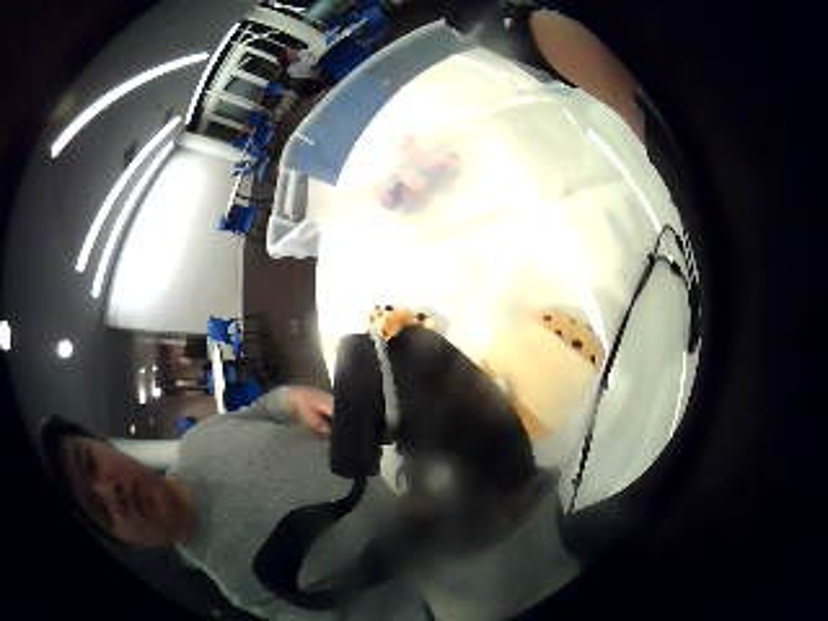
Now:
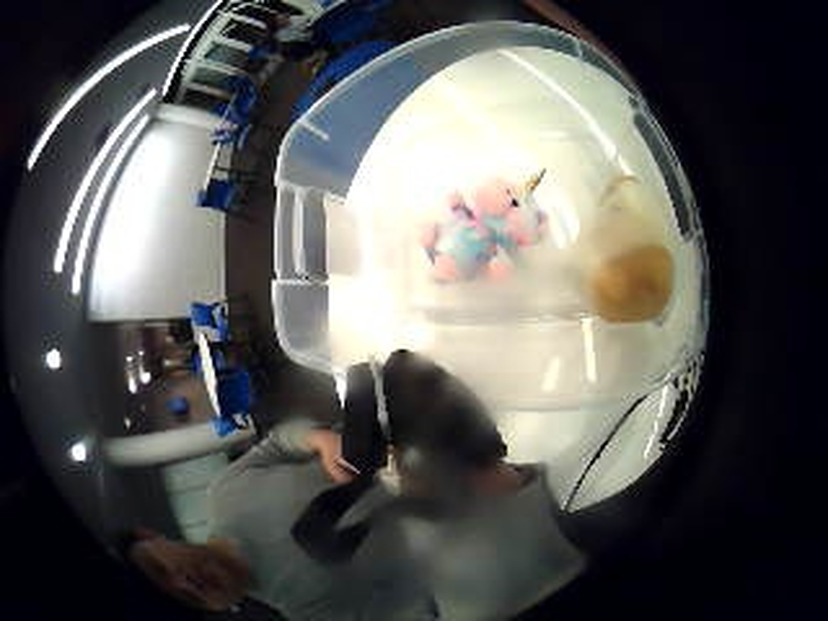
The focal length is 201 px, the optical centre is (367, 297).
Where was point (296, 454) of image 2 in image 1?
[279, 416]
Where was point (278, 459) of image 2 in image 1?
[262, 420]
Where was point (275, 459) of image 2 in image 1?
[259, 420]
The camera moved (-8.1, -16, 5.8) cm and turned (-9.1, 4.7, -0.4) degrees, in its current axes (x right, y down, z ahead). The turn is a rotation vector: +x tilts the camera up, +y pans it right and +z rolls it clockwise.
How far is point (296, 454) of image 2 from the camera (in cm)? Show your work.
Match in image 1: (279, 416)
Lens distortion: too large to triangulate
Estimated depth ≈ 40.0 cm
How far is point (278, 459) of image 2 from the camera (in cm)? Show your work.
Match in image 1: (262, 420)
Lens distortion: too large to triangulate
Estimated depth ≈ 38.2 cm
